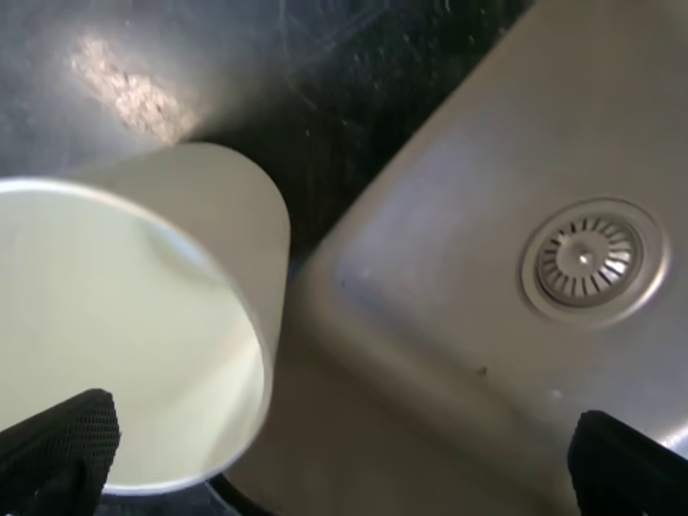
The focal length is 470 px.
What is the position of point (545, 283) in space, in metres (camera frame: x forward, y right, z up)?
(0.188, 0.081, -0.010)

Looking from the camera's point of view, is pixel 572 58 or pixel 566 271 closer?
pixel 572 58

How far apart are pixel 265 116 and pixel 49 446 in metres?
0.116

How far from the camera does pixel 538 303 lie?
0.628 ft

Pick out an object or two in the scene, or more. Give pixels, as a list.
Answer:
- white cup (88,330)
- sink (632,158)

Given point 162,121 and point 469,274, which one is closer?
point 162,121

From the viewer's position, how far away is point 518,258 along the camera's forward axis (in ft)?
0.603

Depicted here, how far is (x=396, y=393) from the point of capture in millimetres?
212

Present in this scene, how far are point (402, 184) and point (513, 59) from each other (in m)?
0.054

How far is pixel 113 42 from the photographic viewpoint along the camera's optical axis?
0.493 ft

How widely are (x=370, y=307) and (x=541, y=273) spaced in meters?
0.069

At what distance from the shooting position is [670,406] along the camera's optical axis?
0.693ft

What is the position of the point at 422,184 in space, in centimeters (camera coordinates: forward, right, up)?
(17.1, 2.8, 2.7)

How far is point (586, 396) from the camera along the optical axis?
212 millimetres

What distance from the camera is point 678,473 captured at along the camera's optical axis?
0.070m

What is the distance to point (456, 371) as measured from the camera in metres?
0.209

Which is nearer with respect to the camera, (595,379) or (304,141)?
(304,141)

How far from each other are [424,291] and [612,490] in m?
0.112
